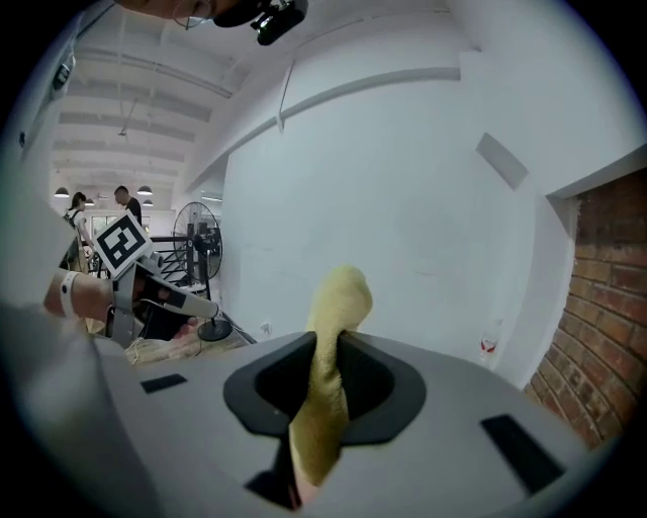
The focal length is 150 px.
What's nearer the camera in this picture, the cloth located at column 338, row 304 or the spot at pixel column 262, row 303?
cloth located at column 338, row 304
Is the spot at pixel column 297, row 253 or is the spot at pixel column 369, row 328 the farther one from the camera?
spot at pixel column 297, row 253
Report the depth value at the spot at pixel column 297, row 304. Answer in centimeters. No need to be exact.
100
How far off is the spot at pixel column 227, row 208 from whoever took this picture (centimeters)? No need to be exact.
152
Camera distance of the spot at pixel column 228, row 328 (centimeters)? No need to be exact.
154
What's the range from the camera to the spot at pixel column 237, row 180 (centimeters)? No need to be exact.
140
